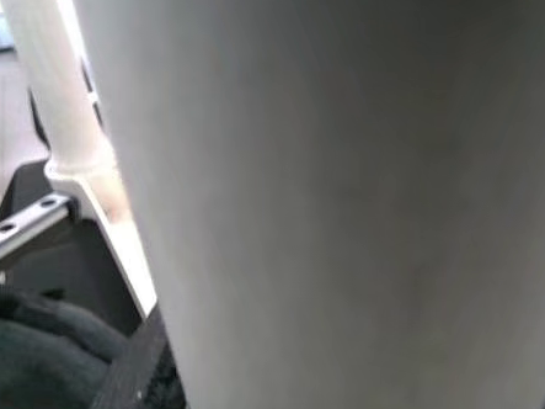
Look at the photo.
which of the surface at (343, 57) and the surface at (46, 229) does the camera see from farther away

the surface at (46, 229)

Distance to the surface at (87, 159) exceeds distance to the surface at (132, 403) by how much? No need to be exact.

30 cm

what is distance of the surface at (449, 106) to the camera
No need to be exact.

4 cm

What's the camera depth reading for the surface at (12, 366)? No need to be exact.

14 cm

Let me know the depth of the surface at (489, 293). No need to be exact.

5 cm

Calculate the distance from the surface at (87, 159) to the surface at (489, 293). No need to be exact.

35 cm

